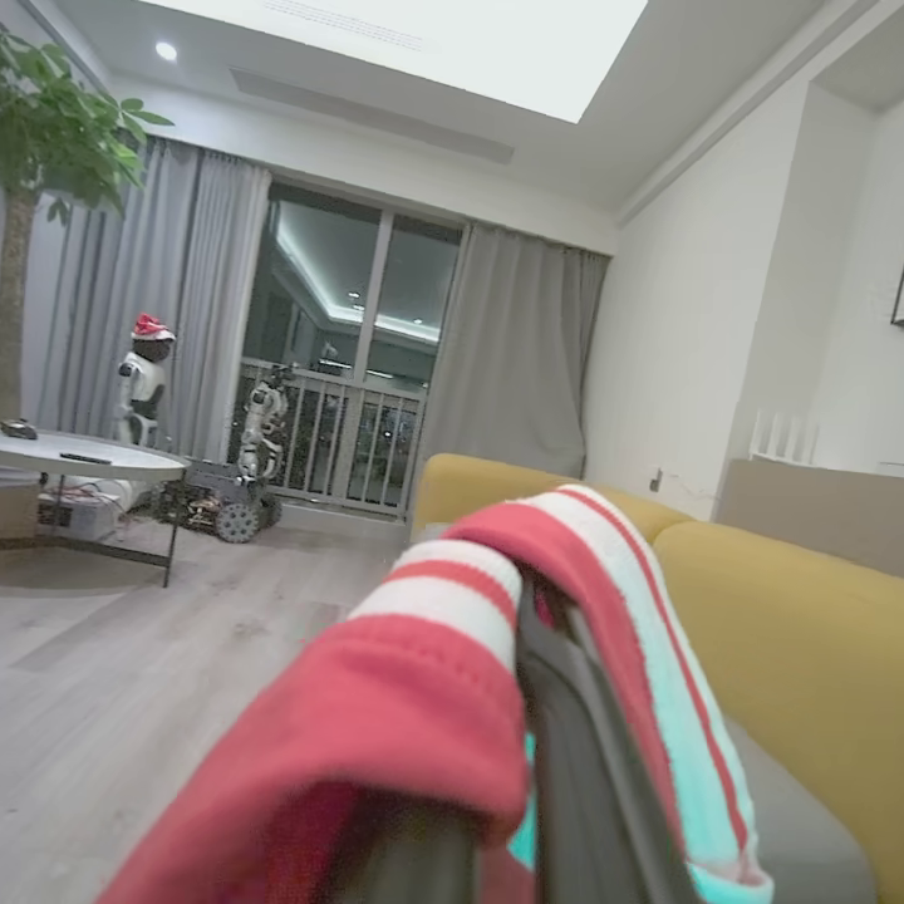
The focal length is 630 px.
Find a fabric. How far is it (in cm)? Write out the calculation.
Pixel: (520, 318)
Opposite edges: (441, 341), (585, 359)
Size in pixels = √((585 − 441)² + (359 − 341)²) = 145 px
Actual size ≈ 93.0 cm
Depth = focal length × actual size / size in pixels = 630 × 93.0 / 145 = 404.1 cm
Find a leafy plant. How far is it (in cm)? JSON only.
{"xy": [29, 129], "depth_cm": 233.6}
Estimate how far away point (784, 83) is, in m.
2.36
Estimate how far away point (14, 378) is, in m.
2.63
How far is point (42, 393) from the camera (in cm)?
317.8
